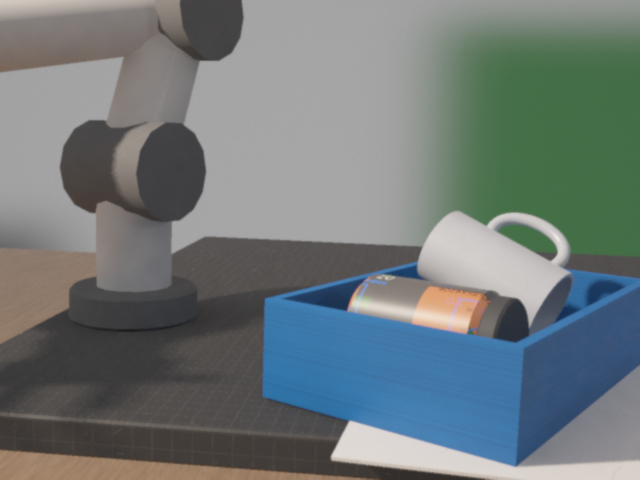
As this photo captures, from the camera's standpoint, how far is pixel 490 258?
25.77 inches

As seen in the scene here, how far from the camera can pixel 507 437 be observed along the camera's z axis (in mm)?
502

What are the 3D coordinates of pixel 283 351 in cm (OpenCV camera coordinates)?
(-2.7, 8.2, 59.9)

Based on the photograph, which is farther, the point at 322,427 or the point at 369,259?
the point at 369,259

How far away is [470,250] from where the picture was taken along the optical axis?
26.09 inches

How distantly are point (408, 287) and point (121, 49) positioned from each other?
15.45 inches

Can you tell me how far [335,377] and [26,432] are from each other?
218 millimetres

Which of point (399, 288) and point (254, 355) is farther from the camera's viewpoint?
point (254, 355)

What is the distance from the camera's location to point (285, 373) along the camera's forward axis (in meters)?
0.60

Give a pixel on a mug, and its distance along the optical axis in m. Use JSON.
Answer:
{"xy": [500, 263], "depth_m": 0.650}

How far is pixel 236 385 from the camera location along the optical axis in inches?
25.45

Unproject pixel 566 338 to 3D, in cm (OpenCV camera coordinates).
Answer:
(16.7, 6.7, 55.5)

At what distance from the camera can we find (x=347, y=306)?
2.241 ft

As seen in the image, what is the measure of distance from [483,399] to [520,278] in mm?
157

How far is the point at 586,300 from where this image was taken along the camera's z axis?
76.0 centimetres

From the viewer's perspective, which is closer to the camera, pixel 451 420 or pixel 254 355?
pixel 451 420

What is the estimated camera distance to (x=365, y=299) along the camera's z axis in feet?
2.05

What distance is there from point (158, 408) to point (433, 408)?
0.653ft
